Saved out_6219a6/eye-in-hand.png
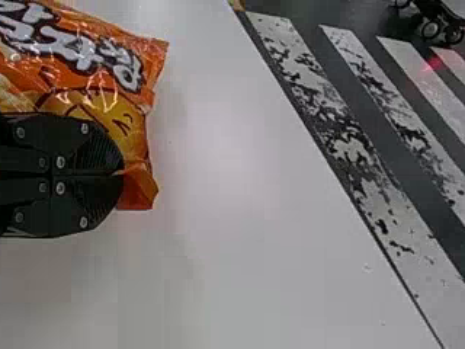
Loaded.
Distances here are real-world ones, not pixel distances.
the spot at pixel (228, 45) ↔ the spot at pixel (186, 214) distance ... 27.8 centimeters
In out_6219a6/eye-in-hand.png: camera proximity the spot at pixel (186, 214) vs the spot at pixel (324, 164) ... The spot at pixel (186, 214)
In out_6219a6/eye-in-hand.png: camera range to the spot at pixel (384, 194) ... 168.4 centimeters
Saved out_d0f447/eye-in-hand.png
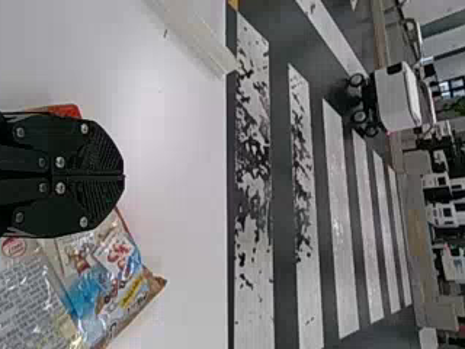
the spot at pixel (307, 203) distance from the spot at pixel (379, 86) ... 221.6 centimeters
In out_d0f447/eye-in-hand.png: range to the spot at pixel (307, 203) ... 256.7 centimeters
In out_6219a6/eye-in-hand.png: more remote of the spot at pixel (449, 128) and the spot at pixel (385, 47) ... The spot at pixel (385, 47)
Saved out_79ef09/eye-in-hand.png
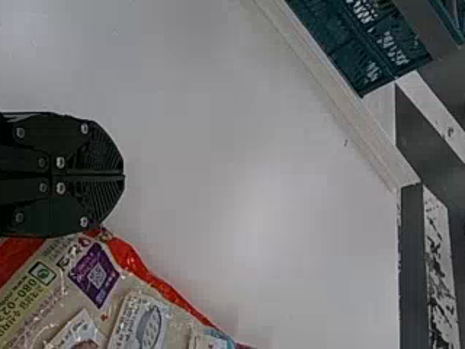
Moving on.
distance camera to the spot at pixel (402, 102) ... 275.8 centimeters
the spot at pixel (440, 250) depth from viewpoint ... 238.4 centimeters
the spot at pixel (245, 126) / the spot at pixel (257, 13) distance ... 18.4 centimeters
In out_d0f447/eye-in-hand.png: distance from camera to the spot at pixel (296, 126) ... 264.4 centimeters
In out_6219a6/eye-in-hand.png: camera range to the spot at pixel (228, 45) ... 44.5 centimeters
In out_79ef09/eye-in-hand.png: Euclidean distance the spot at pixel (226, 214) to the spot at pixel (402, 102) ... 294.2 centimeters
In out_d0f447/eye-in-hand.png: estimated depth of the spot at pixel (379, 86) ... 389.8 centimeters
